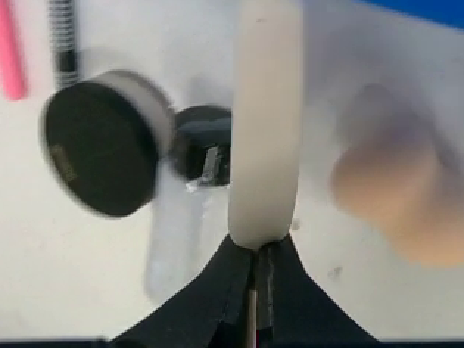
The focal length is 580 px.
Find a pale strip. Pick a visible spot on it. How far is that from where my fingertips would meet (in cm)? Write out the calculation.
Where the fingertips would meet: at (262, 233), depth ≈ 14.9 cm
Pale strip: at (268, 53), depth ≈ 11.5 cm
Forward = object depth - fingertip depth = 11.5 - 14.9 = -3.4 cm
Right of the fingertips ≈ 0.2 cm
Down from the fingertips ≈ -4.0 cm
Total distance = sqrt(forward^2 + right^2 + down^2) = sqrt((-3.4)^2 + 0.2^2 + (-4.0)^2) = 5.3 cm
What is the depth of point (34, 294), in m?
0.376
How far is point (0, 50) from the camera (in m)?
0.285
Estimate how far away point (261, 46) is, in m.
0.115
